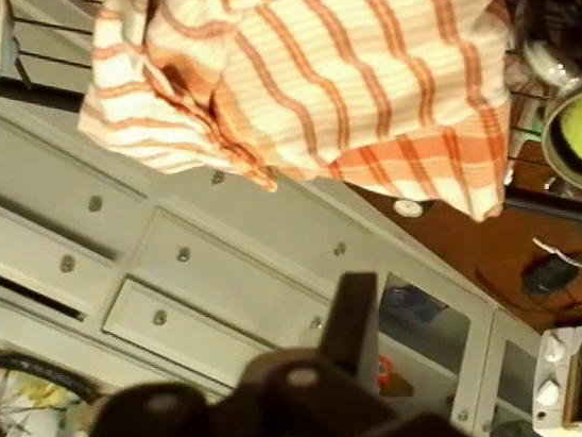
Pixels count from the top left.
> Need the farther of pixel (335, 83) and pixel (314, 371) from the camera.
Pixel (335, 83)
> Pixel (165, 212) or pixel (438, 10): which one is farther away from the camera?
Pixel (165, 212)
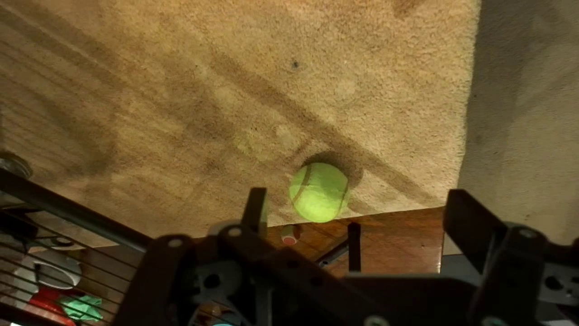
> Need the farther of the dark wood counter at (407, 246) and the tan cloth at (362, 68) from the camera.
The dark wood counter
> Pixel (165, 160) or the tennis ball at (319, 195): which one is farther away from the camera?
Pixel (165, 160)
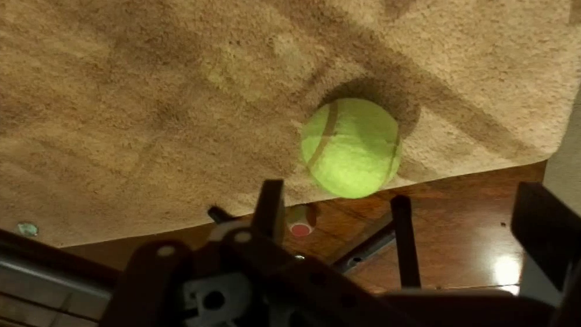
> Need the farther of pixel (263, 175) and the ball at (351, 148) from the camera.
Pixel (263, 175)
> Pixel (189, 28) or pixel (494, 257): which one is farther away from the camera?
Pixel (494, 257)
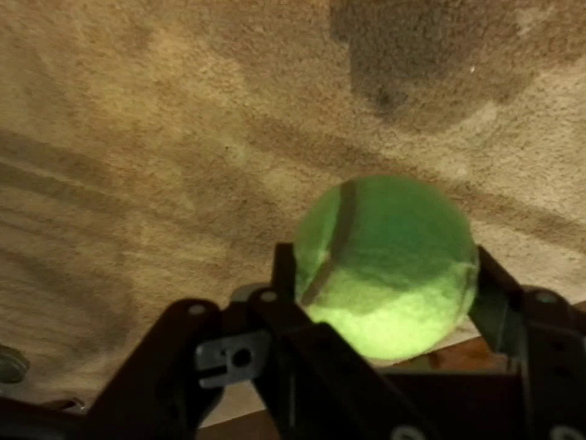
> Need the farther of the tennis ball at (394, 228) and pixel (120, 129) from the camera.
Pixel (120, 129)
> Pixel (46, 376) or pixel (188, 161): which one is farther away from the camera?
Pixel (46, 376)
